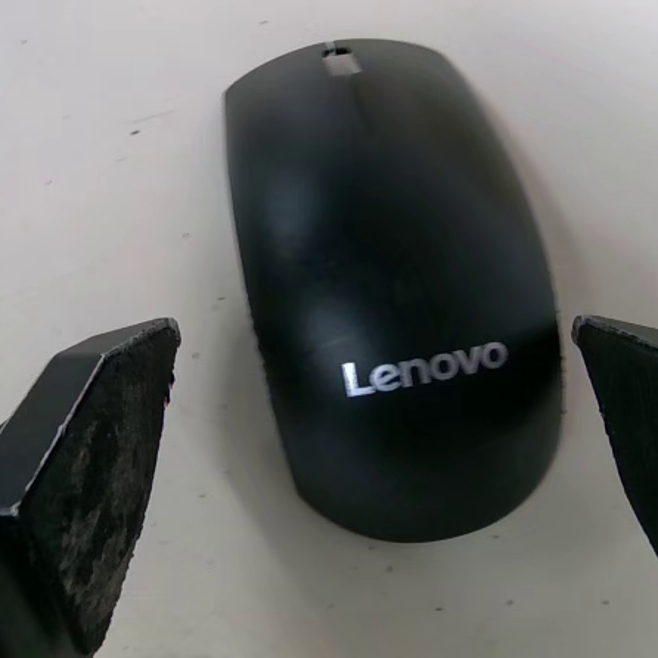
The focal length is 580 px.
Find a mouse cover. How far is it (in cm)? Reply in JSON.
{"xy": [394, 284], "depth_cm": 9.7}
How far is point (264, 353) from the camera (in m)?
0.104
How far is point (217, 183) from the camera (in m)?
0.137
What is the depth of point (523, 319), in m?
0.097
